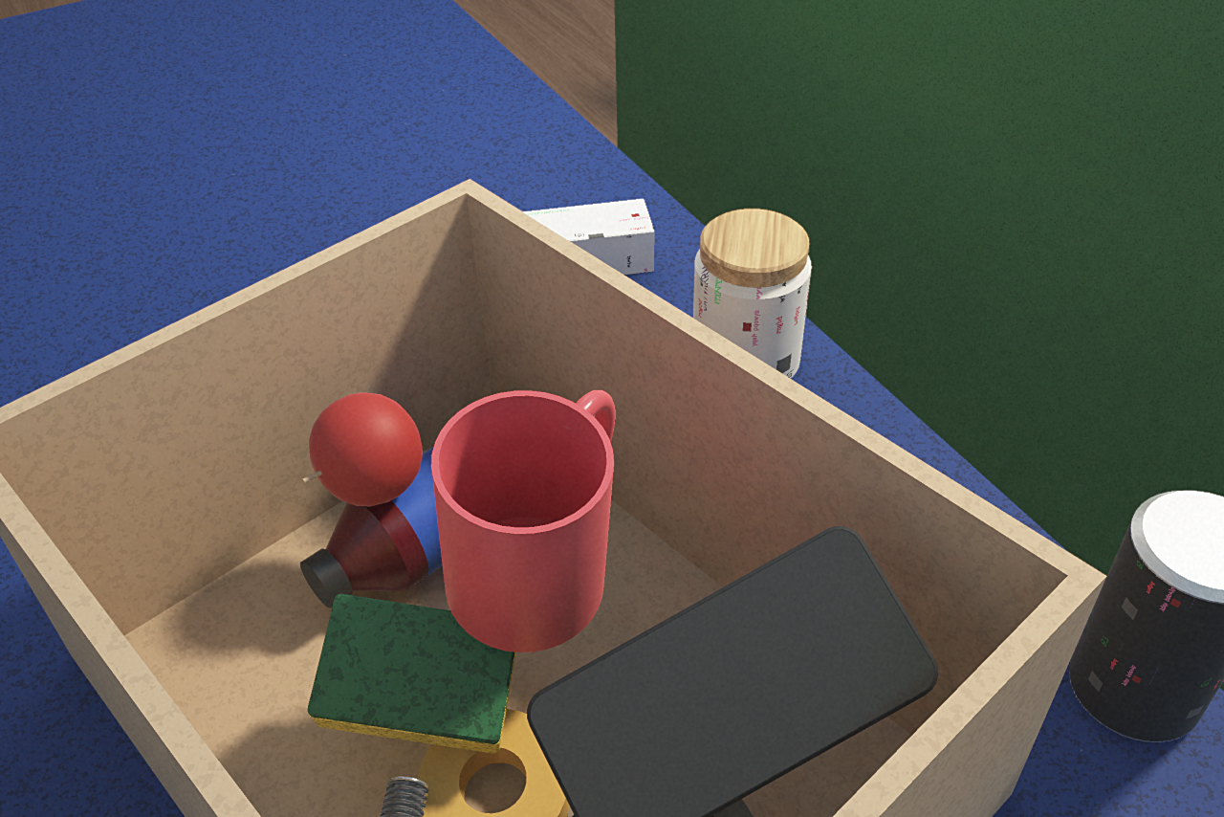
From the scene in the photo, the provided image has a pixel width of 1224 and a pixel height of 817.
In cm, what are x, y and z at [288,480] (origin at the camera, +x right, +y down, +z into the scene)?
(-18.7, 4.2, 66.7)

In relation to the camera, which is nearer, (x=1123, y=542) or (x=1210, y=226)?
(x=1123, y=542)

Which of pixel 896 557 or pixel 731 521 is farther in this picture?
pixel 731 521

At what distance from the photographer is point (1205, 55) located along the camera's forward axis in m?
0.84

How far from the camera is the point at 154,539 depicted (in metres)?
0.62

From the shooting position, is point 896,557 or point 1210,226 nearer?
point 896,557

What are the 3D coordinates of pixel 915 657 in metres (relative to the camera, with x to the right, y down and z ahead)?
(0.122, 0.100, 0.465)

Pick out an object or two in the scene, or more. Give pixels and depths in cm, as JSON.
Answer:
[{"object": "sponge", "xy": [409, 676], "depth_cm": 53.3}]

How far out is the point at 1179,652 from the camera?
52.7 centimetres

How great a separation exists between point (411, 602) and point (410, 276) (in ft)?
0.60

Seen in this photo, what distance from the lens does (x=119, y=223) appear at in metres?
0.94

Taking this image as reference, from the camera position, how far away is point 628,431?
64.7cm

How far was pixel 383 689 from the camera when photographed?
530 mm

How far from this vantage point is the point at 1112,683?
56.5cm

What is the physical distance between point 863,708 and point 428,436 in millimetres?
363

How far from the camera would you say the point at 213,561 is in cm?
65.8

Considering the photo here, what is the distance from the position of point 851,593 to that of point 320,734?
0.950 ft

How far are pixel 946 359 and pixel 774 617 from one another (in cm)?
83.0
